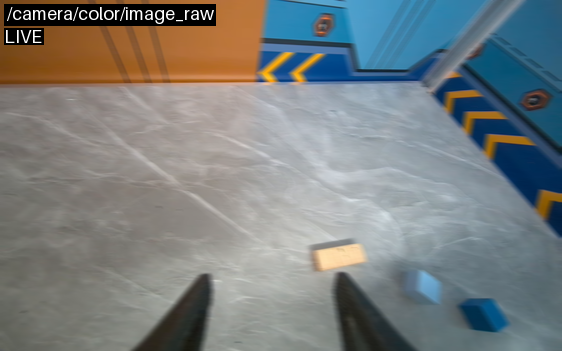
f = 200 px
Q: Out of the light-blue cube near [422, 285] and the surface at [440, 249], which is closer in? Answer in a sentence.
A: Of the surface at [440, 249] and the light-blue cube near [422, 285], the one nearer the lens is the light-blue cube near [422, 285].
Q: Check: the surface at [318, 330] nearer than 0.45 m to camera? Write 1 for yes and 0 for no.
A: 1
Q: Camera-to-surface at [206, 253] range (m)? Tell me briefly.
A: The surface at [206, 253] sits 0.263 m from the camera.
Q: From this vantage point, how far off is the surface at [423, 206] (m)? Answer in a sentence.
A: Looking through the camera, the surface at [423, 206] is about 0.375 m away.
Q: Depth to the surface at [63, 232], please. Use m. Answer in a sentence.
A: In camera coordinates, the surface at [63, 232] has a depth of 0.243 m.
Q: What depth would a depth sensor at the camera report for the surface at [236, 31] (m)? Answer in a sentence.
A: Measured from the camera, the surface at [236, 31] is 0.390 m away.
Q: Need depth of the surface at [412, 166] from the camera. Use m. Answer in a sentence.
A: The distance from the camera to the surface at [412, 166] is 0.423 m.
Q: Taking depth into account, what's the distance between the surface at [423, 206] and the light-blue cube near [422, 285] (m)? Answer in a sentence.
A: Measured in 3D, the distance from the surface at [423, 206] to the light-blue cube near [422, 285] is 0.159 m.
